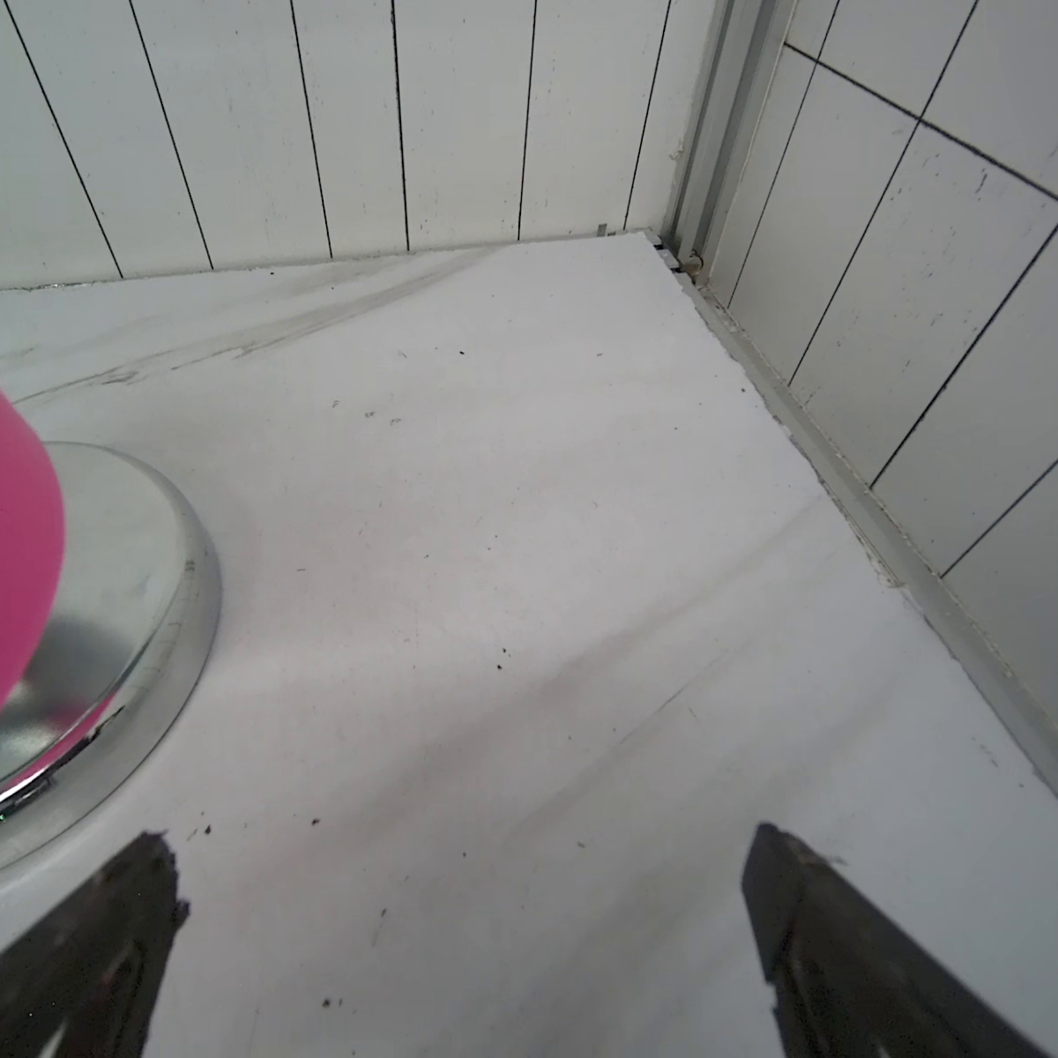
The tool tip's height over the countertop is 7 cm.
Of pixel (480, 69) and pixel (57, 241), pixel (57, 241) is lower.
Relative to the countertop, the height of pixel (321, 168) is 5 cm.
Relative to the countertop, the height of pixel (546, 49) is 10 cm.
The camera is 18 cm above the countertop.
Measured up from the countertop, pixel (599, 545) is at 0 cm.
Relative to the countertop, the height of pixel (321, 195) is 4 cm.
